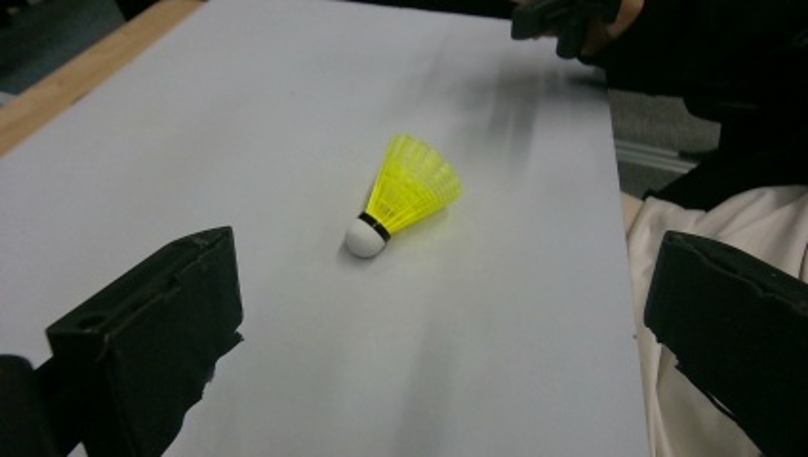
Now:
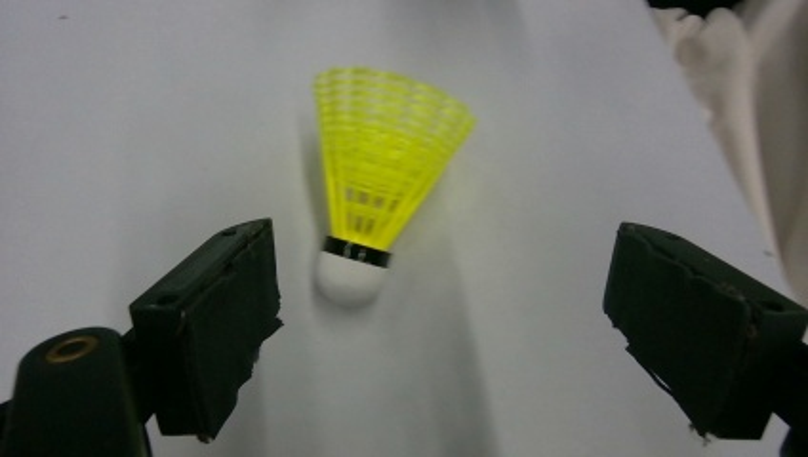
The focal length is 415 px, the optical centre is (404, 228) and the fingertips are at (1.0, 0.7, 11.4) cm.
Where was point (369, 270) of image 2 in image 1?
[376, 235]
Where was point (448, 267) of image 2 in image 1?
[422, 263]
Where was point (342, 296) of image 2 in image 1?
[356, 245]
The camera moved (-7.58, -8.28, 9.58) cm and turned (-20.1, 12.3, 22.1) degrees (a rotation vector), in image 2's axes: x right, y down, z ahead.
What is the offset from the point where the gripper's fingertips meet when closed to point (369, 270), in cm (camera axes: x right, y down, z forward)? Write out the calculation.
Match in image 1: (376, 235)
Lens distortion: small
Corrected for the turn = (376, 235) rotated by (20.1, -12.3, -22.1) degrees = (257, 114)
Disparity in y = 114 - 270 = -156 px
Pixels from centre = 114 - 228 = -114 px
Depth = (focal length * move down - pixels from centre * move ahead) / disparity = (415 * (-8.28) - (-114) * 9.58) / (-156) = (-3436.2 - (-1092.12)) / (-156) = -2344.08 / (-156) = 15.0 cm
Right of the camera = (x - centre x) * depth / focal length = (369 - 404) * 15.0 / 415 = -1.3 cm
Down from the camera = (y - centre y) * depth / focal length = (270 - 228) * 15.0 / 415 = 1.5 cm
From the fingertips = (right, down, depth) - fingertips = (-1.3, 1.5, 15.0) - (1.0, 0.7, 11.4) = (-2.3, 0.8, 3.6) cm
Between the fingers? no
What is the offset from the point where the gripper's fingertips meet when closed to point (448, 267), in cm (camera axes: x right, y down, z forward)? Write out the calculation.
Match in image 1: (422, 263)
Lens distortion: small
Corrected for the turn = (422, 263) rotated by (20.1, -12.3, -22.1) degrees = (316, 125)
Disparity in y = 125 - 267 = -142 px
Pixels from centre = 125 - 228 = -103 px
Depth = (focal length * move down - pixels from centre * move ahead) / disparity = (415 * (-8.28) - (-103) * 9.58) / (-142) = (-3436.2 - (-986.74)) / (-142) = -2449.46 / (-142) = 17.2 cm
Right of the camera = (x - centre x) * depth / focal length = (448 - 404) * 17.2 / 415 = 1.8 cm
Down from the camera = (y - centre y) * depth / focal length = (267 - 228) * 17.2 / 415 = 1.6 cm
From the fingertips = (right, down, depth) - fingertips = (1.8, 1.6, 17.2) - (1.0, 0.7, 11.4) = (0.8, 0.9, 5.8) cm
Between the fingers? no
